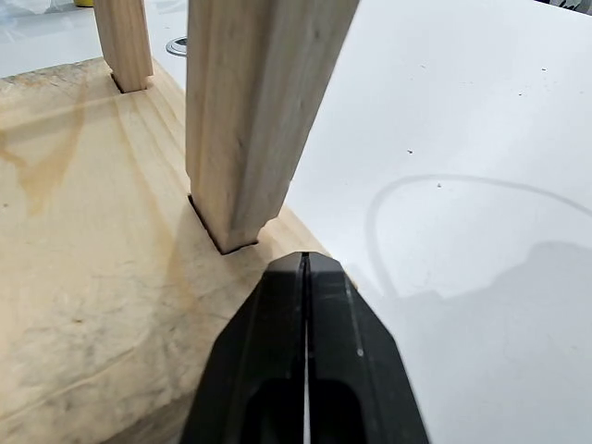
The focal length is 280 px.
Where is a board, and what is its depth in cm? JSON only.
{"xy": [120, 293], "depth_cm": 9.1}
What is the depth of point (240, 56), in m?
0.061
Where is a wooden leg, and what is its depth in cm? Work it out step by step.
Position in the image: (120, 18)
Endpoints: (102, 47), (148, 41)
Size in pixels = sqrt((148 - 102)^2 + (47 - 41)^2) = 46 px
True size ≈ 2.7 cm
Distance from the camera = focal length * true size / size in pixels = 280 * 2.7 / 46 = 16.4 cm
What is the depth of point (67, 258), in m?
0.098
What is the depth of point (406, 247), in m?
0.134
